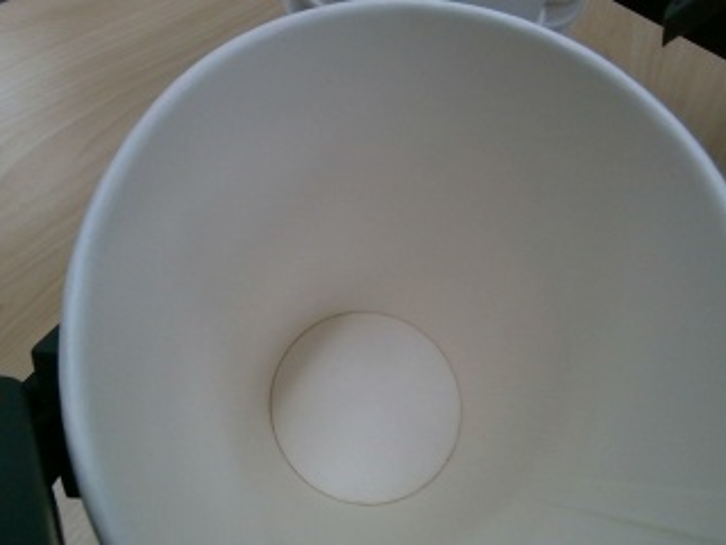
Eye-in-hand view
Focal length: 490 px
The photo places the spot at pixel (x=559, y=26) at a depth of 23cm.
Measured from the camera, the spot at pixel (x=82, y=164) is 26cm away.
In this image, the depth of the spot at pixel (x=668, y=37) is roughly 31cm.
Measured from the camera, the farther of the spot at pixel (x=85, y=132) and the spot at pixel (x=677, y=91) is the spot at pixel (x=677, y=91).
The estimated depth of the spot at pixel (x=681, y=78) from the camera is 47cm.
